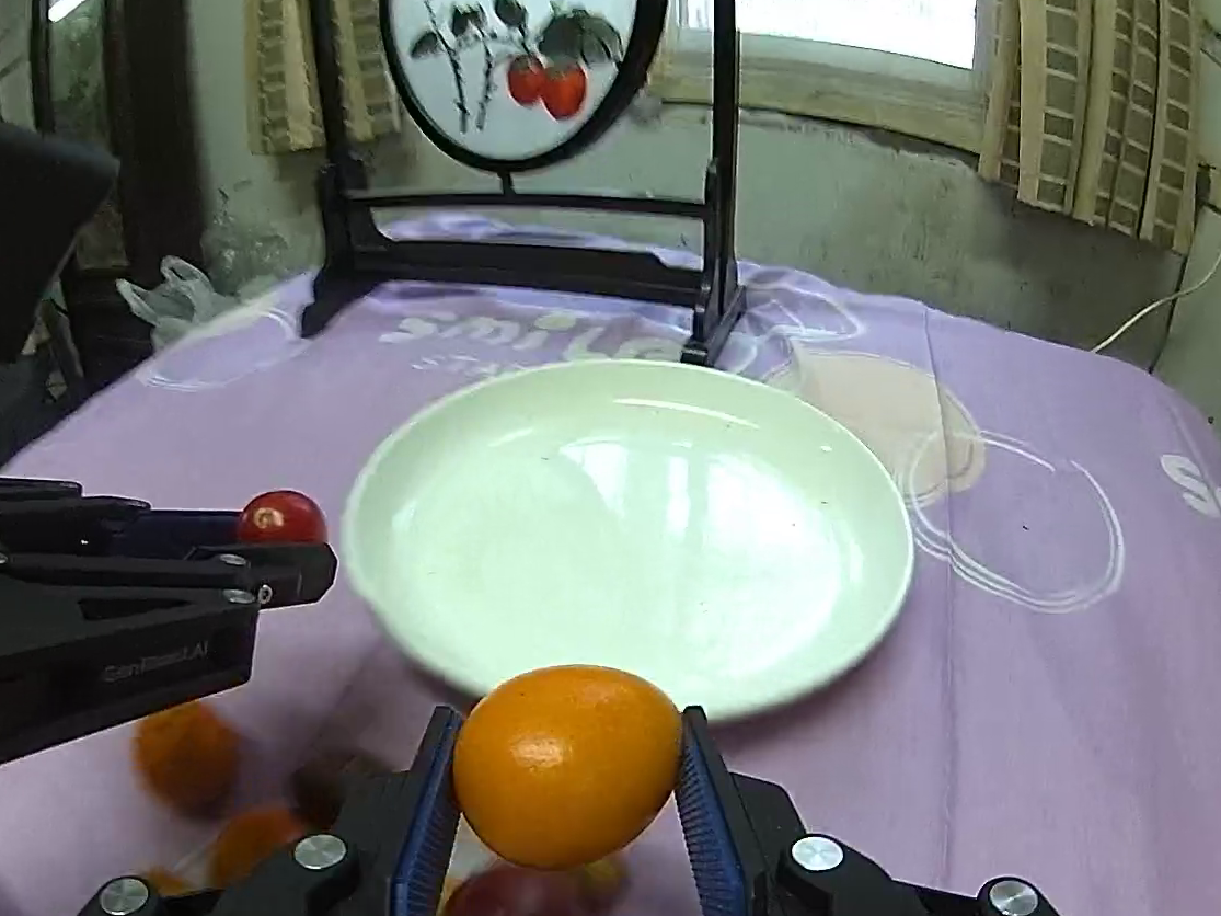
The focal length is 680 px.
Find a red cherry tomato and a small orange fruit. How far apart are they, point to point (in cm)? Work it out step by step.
Red cherry tomato: at (284, 517), depth ≈ 18.8 cm
Small orange fruit: at (564, 765), depth ≈ 9.9 cm
Difference across the image ≈ 9.4 cm
Depth difference = 18.8 − 9.9 = 8.9 cm
Distance = √(difference across the image² + depth difference²) = √(9.4² + 8.9²) = 12.9 cm
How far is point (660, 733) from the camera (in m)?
0.107
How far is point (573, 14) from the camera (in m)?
0.339
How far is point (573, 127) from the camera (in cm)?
39.7
